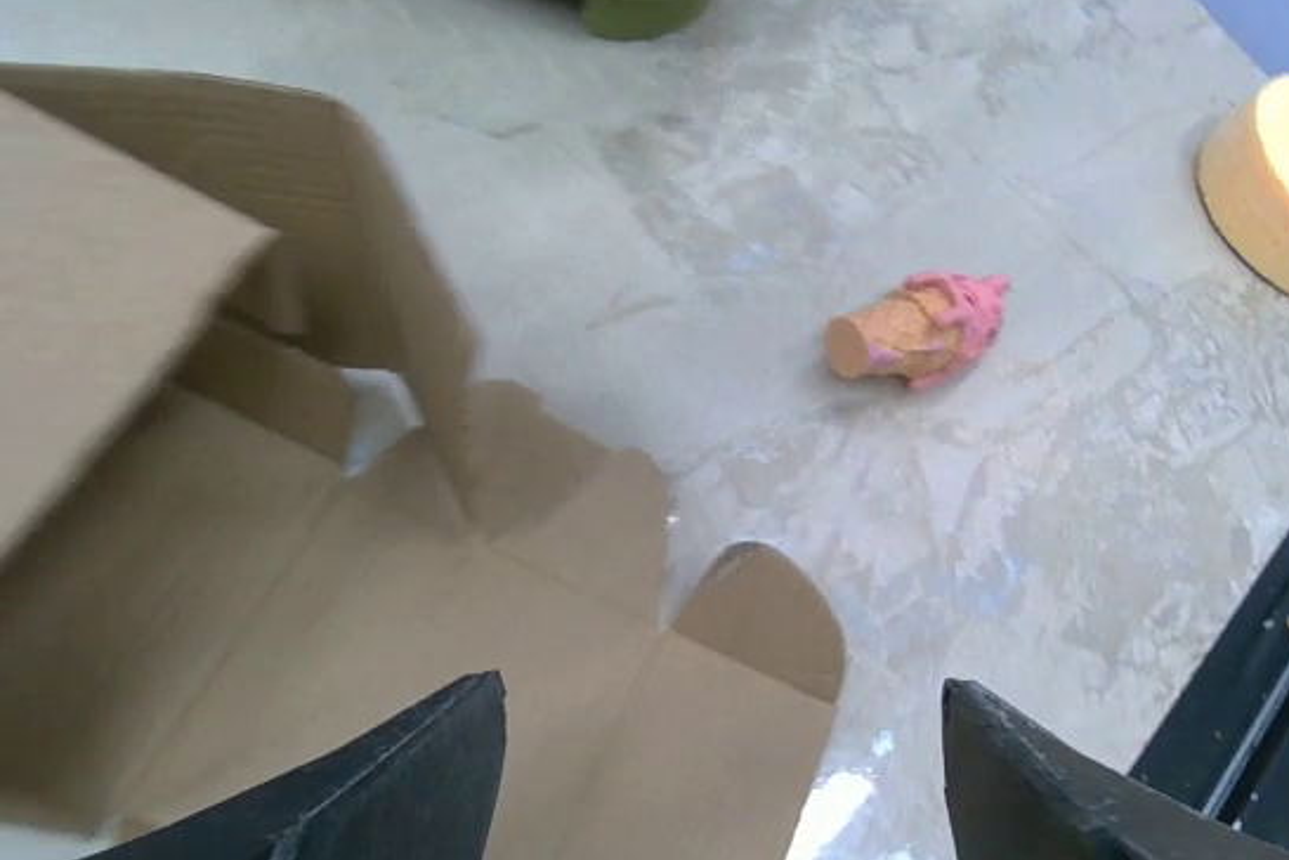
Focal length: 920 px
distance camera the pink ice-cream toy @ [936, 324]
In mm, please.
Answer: Maybe 314 millimeters.
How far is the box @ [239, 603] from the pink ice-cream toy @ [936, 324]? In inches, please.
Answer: It's about 9.0 inches.
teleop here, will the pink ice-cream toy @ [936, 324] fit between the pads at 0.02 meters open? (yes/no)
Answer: no
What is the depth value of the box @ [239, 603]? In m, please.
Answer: 0.240 meters or so.
